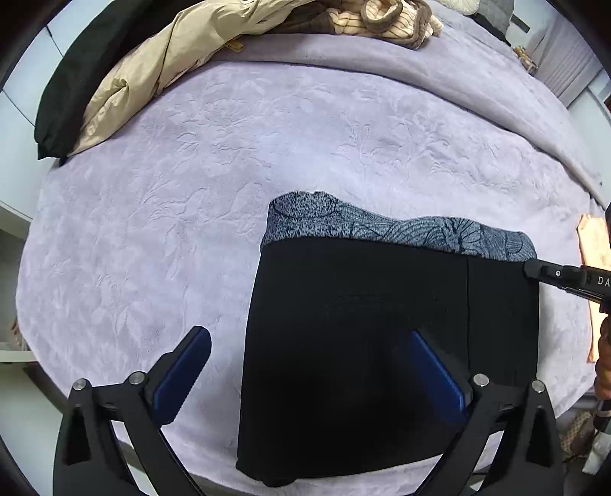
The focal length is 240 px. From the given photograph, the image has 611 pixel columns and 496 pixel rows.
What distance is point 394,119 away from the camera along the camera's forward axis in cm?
24.8

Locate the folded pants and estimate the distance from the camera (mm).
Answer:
[363,343], 130 mm

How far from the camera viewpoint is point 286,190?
0.219m

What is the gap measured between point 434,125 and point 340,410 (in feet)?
1.123

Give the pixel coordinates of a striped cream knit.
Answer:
[386,19]

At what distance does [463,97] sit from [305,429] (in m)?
0.477

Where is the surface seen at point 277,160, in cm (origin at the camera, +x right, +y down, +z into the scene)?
(-2.9, -10.4, 22.6)

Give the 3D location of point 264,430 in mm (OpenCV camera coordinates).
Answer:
(-24, 100, 110)

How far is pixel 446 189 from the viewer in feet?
0.753

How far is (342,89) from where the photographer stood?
25.8 centimetres

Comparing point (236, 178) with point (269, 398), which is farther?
point (236, 178)

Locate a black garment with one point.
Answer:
(72,88)

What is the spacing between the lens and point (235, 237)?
0.698 ft

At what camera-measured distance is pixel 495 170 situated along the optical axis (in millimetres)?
239

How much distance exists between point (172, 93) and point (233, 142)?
0.614 ft

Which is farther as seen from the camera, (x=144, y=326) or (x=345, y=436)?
(x=144, y=326)

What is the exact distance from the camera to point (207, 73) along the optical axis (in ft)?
0.866

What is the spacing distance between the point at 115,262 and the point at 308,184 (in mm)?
232

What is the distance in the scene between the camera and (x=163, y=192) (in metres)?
0.220

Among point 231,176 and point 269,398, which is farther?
point 231,176

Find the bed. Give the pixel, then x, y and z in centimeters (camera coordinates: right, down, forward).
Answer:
(190,190), at (-12.2, -7.4, 22.1)
